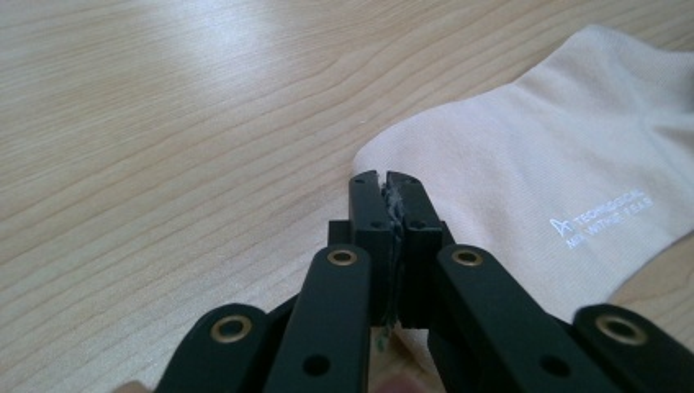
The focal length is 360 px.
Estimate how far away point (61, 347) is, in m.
0.091
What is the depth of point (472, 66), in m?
0.154
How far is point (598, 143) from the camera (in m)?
0.135
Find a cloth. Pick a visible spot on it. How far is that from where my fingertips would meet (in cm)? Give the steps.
Where the fingertips would meet: pixel (379, 216), depth: about 11.2 cm
Cloth: pixel (550, 161), depth: about 13.0 cm
Forward = object depth - fingertip depth = 13.0 - 11.2 = 1.8 cm
Right of the fingertips: about 6.5 cm
Down from the fingertips: about -1.9 cm
Total distance = sqrt(forward^2 + right^2 + down^2) = sqrt(1.8^2 + 6.5^2 + (-1.9)^2) = 7.0 cm
